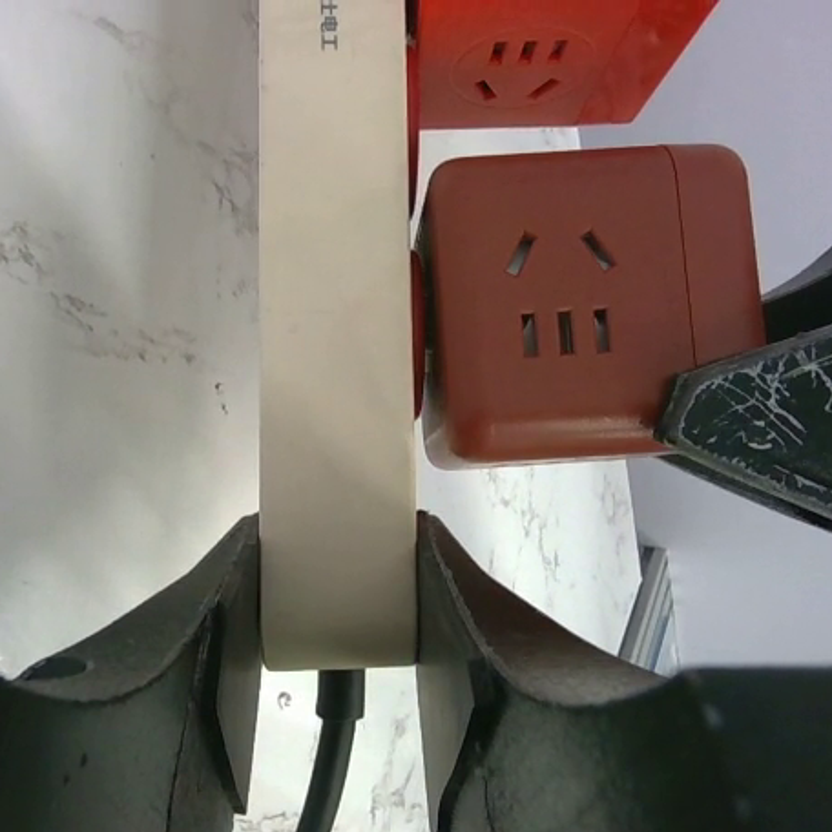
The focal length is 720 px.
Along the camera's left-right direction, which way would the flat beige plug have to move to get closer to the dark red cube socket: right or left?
right
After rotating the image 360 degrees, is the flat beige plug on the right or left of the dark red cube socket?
left
